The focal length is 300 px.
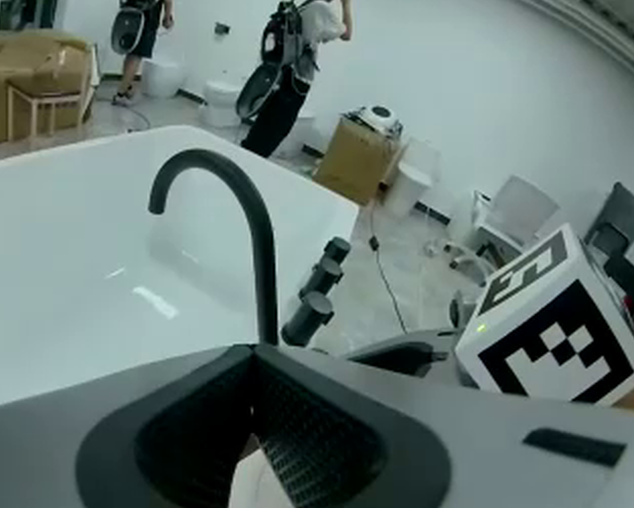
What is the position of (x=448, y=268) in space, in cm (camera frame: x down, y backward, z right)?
(14.0, -265.9, 112.7)

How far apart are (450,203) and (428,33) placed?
1.87 meters

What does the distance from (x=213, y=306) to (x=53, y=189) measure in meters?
0.64

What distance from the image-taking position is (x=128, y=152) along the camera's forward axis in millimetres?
786

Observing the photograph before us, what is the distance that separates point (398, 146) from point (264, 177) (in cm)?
218.7

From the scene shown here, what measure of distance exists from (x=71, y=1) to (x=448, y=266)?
4.62m

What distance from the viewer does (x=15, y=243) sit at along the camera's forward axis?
0.52m

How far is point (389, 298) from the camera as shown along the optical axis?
1.96m

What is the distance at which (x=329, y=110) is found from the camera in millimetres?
3273

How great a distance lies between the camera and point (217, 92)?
9.015 ft

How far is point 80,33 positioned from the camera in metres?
2.18

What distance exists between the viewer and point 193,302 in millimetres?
1013

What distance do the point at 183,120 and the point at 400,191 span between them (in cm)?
235.0

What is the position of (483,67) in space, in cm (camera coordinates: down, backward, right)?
(-181.6, -273.1, 181.3)

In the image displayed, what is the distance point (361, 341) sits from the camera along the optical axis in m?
1.57

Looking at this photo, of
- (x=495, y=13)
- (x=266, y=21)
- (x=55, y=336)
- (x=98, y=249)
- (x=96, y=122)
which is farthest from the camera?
(x=266, y=21)

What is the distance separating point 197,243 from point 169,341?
37.7cm

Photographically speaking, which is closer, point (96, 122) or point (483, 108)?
point (96, 122)

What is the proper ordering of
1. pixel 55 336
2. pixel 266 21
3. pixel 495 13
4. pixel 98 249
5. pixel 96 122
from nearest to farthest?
pixel 55 336
pixel 98 249
pixel 96 122
pixel 495 13
pixel 266 21

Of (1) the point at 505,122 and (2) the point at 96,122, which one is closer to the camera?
(2) the point at 96,122

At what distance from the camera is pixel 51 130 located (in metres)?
1.46

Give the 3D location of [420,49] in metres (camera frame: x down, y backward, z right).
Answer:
(-2.055, -2.766, 1.173)

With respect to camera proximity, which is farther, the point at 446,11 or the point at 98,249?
the point at 446,11
